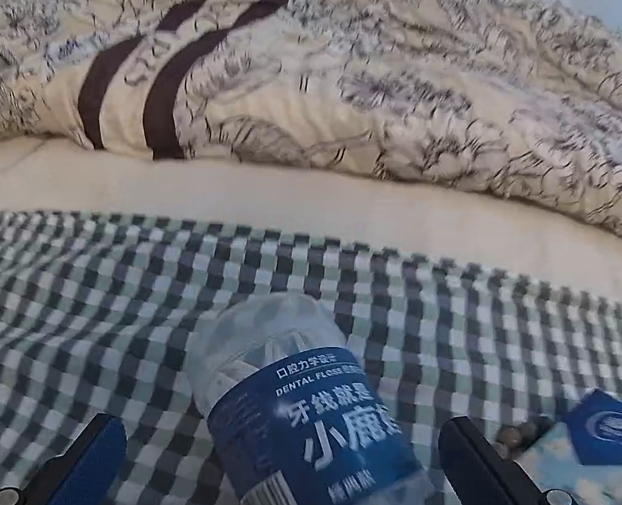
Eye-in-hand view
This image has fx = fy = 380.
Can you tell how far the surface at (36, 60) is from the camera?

12.9 inches

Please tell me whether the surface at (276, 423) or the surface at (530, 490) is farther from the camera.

The surface at (276, 423)

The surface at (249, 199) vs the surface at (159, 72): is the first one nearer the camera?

Yes

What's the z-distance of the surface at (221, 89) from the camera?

12.4 inches

